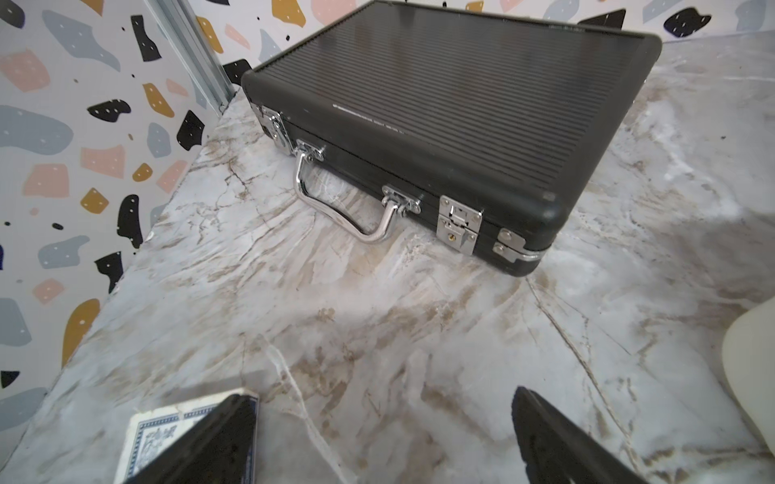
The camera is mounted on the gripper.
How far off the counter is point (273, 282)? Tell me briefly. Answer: It's 0.0 cm up.
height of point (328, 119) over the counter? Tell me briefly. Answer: Its height is 6.7 cm.
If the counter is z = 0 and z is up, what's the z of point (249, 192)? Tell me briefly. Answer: It's 0.0 cm up.
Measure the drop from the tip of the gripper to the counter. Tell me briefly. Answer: The drop is 7.0 cm.
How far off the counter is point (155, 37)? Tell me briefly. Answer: Its height is 7.5 cm.
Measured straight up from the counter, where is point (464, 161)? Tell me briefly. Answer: Its height is 6.7 cm.
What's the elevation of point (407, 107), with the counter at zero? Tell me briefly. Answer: It's 6.7 cm up.
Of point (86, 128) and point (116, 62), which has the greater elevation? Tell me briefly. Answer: Point (116, 62) is higher.
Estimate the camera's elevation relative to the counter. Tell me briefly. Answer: The camera is at 17.6 cm.
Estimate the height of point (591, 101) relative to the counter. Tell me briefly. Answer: Its height is 6.6 cm.
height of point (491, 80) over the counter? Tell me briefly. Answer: It's 6.6 cm up.
